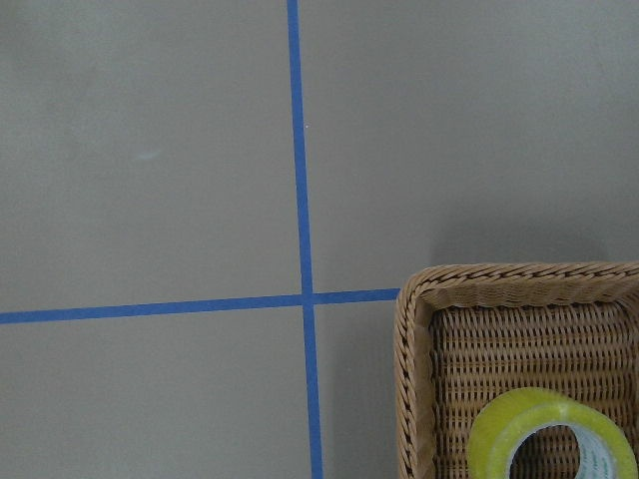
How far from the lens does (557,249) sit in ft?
1.377

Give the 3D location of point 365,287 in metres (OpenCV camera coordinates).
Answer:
(0.042, 0.042, 0.424)

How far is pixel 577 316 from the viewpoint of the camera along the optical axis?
40.0 cm

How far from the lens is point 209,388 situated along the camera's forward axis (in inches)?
16.57

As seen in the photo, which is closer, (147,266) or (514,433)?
(514,433)

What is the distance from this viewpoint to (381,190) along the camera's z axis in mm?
431

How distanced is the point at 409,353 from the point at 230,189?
221 millimetres

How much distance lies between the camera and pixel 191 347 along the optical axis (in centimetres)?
42.5

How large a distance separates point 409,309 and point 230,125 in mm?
242

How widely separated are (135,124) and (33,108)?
0.342ft

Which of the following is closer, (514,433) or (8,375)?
(514,433)

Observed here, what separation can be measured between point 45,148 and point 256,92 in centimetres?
21.1

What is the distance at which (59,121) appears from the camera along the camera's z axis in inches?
17.70

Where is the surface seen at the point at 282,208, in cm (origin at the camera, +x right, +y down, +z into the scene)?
(-3.5, -3.1, 43.3)

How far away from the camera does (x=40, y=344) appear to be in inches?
16.94

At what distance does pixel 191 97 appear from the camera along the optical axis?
0.447 m

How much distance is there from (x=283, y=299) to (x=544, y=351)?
23.3 centimetres

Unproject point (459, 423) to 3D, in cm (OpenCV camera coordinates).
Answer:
(12.1, 15.8, 40.1)

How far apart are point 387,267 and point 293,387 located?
13.8 centimetres

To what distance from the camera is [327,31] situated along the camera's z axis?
44.7 cm
